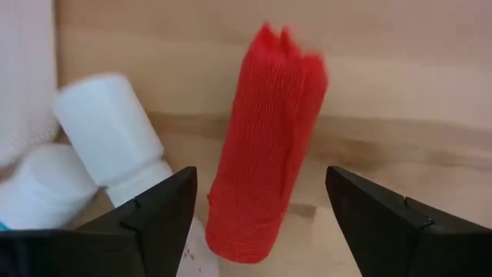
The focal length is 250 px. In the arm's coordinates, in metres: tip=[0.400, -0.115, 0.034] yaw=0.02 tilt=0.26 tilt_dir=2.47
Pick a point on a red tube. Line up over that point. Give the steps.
Red tube: at (264, 146)
Where the gripper would land: (270, 173)
Offset right in the picture: about -0.004 m
Offset up in the picture: about 0.013 m
Picture right, in the arm's axes = (cos(yaw), sin(yaw)) = (cos(0.02), sin(0.02)) = (1.000, 0.020)
Picture up, in the arm's axes = (-sin(yaw), cos(yaw)) = (-0.020, 1.000)
Move = offset right * picture right + offset up * picture up = -0.004 * (1.000, 0.020) + 0.013 * (-0.020, 1.000) = (-0.004, 0.013) m
Target = tip + move = (0.400, -0.115) + (-0.004, 0.013) = (0.396, -0.102) m
Distance to move = sqrt((-0.004)^2 + 0.013^2) = 0.014 m
Lined up already (within 0.02 m)? 0.014 < 0.02, so yes
